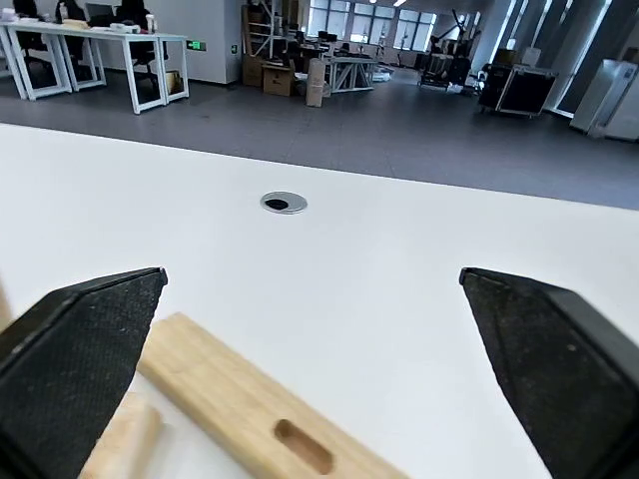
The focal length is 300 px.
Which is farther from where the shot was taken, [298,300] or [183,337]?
[298,300]

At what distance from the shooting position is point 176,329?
0.589ft

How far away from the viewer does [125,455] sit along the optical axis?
138 mm

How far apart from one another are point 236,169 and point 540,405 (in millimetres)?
437

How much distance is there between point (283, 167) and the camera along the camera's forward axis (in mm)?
460

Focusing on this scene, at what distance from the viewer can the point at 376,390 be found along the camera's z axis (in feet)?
0.598

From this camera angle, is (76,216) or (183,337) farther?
(76,216)

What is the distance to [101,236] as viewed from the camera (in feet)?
0.927

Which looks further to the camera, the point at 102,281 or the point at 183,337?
the point at 183,337

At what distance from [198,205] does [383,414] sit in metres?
0.286

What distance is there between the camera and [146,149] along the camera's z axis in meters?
0.461

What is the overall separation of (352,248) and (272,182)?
0.174 m

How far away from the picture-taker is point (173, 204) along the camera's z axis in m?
0.342

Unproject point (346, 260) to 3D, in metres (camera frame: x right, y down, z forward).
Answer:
(0.030, 0.002, 0.287)

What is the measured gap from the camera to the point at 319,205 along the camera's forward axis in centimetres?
37.3

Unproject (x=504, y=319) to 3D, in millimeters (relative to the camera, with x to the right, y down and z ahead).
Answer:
(46, 15, 74)

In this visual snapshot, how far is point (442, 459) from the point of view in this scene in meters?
0.156

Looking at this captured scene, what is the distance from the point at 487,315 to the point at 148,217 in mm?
326

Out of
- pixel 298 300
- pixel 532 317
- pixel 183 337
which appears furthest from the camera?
pixel 298 300

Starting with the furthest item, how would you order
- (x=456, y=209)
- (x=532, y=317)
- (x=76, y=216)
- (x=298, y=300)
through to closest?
1. (x=456, y=209)
2. (x=76, y=216)
3. (x=298, y=300)
4. (x=532, y=317)

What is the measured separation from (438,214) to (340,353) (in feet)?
0.851

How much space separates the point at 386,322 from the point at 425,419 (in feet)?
0.233

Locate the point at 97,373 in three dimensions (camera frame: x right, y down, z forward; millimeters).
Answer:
(-48, 25, 67)
